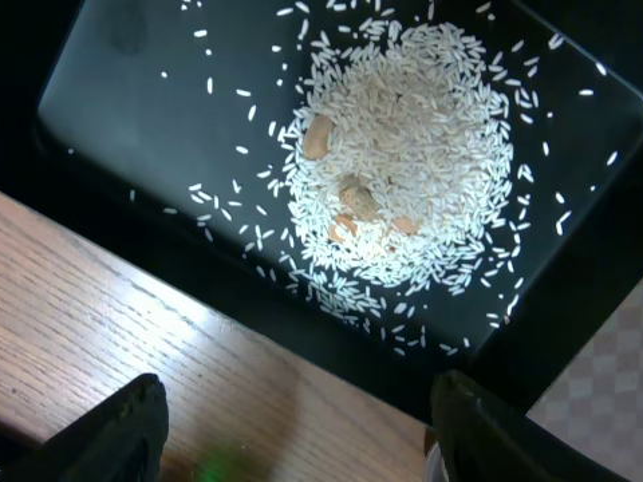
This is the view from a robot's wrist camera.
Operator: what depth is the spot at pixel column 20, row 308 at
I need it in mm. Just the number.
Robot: 215
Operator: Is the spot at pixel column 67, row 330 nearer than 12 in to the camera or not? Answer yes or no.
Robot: Yes.
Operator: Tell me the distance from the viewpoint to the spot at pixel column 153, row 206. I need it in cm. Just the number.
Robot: 20.4
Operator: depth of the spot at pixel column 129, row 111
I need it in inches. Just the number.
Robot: 7.6
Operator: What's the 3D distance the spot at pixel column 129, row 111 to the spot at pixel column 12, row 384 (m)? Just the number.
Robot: 0.164
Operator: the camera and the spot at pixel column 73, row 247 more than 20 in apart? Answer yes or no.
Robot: No.
